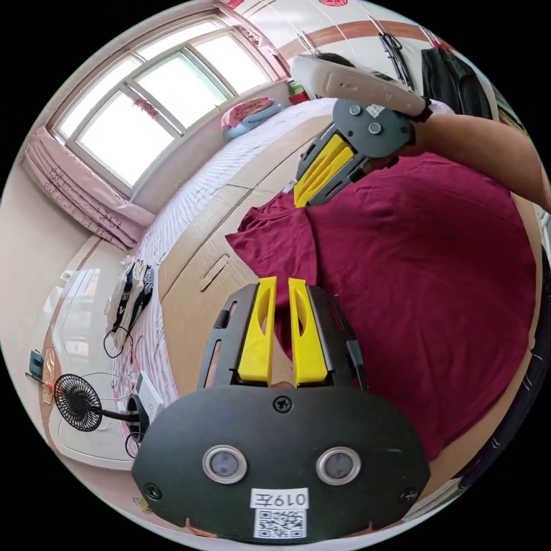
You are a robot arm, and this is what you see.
Distance from camera to the point at x=241, y=207 minus distance to the point at x=203, y=291: what is it? A rough figure will do.

13 cm

Let me know the depth of the point at x=165, y=230. A rough figure will do.

141 cm

Report the depth value at the point at x=185, y=165. A rough figure will do.

216 cm

Work out whether the point at x=152, y=284 or the point at x=377, y=299 is the more distant one.

the point at x=152, y=284

Estimate the distance from the camera to the point at x=283, y=187. A rough figure will do.

57 cm

